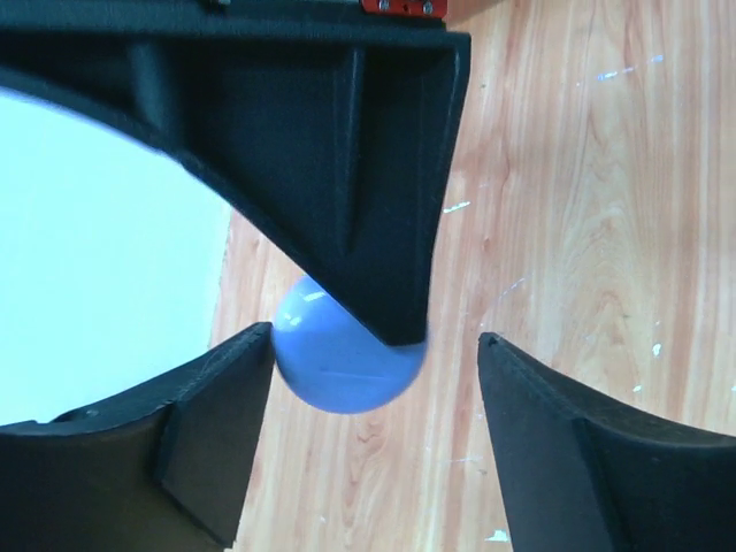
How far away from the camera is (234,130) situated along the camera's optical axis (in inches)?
3.69

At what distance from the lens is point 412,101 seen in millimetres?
101

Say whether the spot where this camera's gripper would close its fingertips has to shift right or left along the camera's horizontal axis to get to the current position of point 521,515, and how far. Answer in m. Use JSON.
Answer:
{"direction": "right", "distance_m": 0.034}

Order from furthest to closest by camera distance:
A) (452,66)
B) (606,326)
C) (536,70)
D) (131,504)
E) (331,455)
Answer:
(331,455) → (536,70) → (606,326) → (452,66) → (131,504)

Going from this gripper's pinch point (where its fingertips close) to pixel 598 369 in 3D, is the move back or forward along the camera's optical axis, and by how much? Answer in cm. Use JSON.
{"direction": "forward", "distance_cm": 13.5}

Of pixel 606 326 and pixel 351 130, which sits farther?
pixel 606 326

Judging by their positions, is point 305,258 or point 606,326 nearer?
point 305,258

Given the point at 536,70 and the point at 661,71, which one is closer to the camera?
the point at 661,71

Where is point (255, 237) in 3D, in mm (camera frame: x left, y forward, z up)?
(162, 609, 58)

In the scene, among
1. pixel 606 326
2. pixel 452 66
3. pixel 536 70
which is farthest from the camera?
pixel 536 70

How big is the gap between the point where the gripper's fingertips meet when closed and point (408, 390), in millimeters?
252

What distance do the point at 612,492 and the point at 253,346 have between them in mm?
93

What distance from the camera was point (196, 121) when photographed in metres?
0.09

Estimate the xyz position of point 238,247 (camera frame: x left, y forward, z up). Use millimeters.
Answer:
(194, 639, 46)

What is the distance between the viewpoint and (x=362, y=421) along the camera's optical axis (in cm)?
41.8

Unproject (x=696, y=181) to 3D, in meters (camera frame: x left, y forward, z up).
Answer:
(-0.191, 0.264, 0.059)

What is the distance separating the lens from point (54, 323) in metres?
0.55

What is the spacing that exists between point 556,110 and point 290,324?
0.30 metres

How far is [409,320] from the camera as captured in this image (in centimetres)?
12.6

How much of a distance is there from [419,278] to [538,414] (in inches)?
1.85

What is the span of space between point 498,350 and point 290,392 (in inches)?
16.25

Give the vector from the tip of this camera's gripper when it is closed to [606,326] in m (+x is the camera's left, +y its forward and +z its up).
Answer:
(-0.149, 0.136, -0.011)

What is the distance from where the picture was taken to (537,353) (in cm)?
31.4

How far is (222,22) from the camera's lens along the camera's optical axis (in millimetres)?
77

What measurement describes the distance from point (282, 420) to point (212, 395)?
17.03 inches

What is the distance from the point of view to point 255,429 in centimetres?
13.0

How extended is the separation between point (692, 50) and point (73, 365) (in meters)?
0.69
